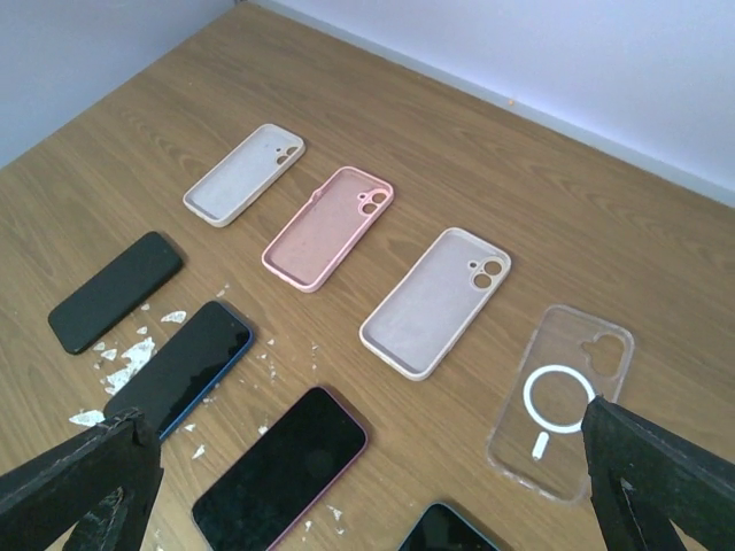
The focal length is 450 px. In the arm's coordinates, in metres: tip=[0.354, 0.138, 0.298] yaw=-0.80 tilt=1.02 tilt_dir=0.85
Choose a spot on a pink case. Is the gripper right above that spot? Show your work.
Pink case: at (310, 247)
Where the gripper would land: (425, 518)
Gap right in the image ~ -0.101 m
Gap up in the image ~ 0.255 m
Image right, in the arm's axes = (cos(yaw), sin(yaw)) = (cos(-0.80), sin(-0.80)) = (0.697, -0.717)
Image up, in the arm's axes = (-sin(yaw), cos(yaw)) = (0.717, 0.697)
Move = gap right * image right + gap up * image up = -0.101 * (0.697, -0.717) + 0.255 * (0.717, 0.697) = (0.112, 0.250) m
Target = tip + move = (0.354, 0.138) + (0.112, 0.250) = (0.466, 0.388) m
Distance to move = sqrt(0.112**2 + 0.250**2) = 0.274 m
Lined up (within 0.02 m)? 0.274 >= 0.02, so no
